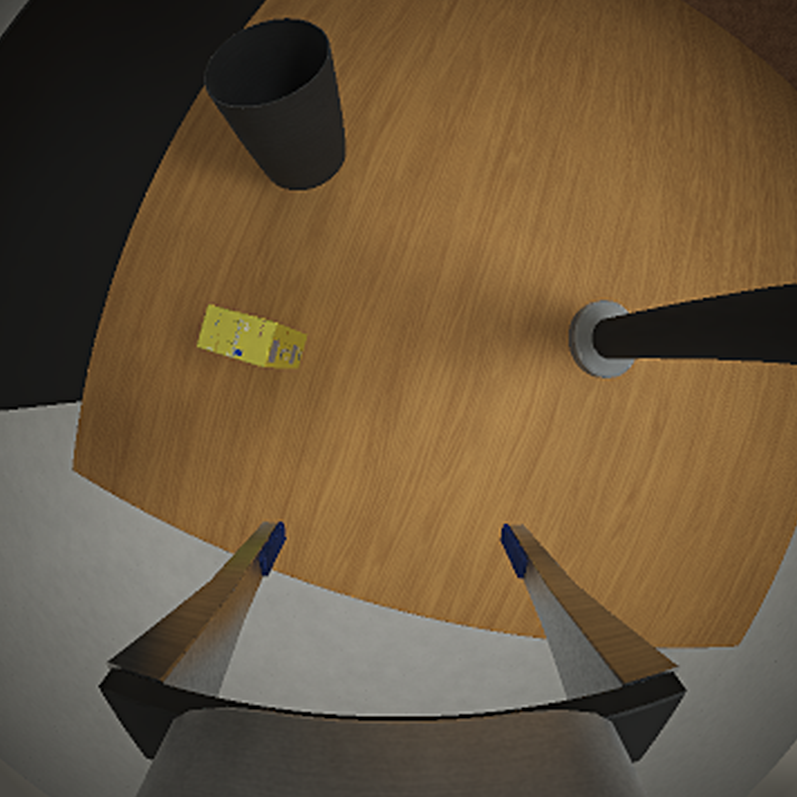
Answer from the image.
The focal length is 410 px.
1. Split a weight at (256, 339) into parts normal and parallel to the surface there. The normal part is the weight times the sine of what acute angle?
89°
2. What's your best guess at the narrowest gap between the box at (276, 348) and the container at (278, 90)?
0.156 meters
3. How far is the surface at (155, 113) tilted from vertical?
0°
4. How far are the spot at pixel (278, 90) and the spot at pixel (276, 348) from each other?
0.296 meters
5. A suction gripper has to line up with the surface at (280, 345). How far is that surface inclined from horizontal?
89°
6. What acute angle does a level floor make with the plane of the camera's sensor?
4°
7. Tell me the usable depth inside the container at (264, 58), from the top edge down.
0.171 meters
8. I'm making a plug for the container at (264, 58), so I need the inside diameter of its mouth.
0.108 meters
